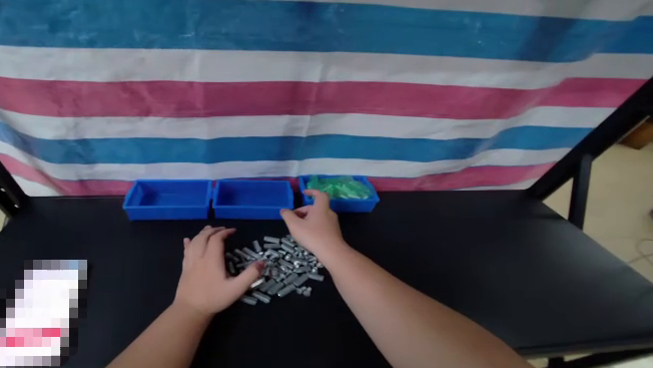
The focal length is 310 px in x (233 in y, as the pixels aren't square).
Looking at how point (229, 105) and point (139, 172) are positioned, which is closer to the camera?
point (229, 105)

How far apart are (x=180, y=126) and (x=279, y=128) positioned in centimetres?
16.3

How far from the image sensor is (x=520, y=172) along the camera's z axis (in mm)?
835

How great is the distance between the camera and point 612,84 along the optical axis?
691 millimetres

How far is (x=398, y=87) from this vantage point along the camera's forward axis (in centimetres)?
51.5

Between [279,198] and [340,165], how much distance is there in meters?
0.154

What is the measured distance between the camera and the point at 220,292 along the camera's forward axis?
0.400 m

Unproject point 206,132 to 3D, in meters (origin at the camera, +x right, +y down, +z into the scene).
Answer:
(-0.198, -0.113, 0.484)

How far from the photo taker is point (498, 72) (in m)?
0.538

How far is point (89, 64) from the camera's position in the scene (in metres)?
0.338

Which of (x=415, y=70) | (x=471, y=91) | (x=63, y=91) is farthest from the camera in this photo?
(x=471, y=91)

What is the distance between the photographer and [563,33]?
51.2cm

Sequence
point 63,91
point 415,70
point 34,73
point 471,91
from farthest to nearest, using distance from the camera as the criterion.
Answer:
point 471,91, point 415,70, point 63,91, point 34,73

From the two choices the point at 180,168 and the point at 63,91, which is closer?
the point at 63,91

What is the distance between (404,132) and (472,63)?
0.553 feet

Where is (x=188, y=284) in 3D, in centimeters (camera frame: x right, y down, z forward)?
(-18.6, 17.7, 40.6)

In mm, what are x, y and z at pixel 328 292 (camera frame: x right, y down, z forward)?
(-1, 212, 492)

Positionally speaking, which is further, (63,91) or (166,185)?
(166,185)

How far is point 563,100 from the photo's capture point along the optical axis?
26.76 inches

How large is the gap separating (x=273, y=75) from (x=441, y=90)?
283 millimetres

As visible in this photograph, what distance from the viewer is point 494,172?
81.5 centimetres

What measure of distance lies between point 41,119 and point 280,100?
363 millimetres

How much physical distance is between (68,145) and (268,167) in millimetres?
349
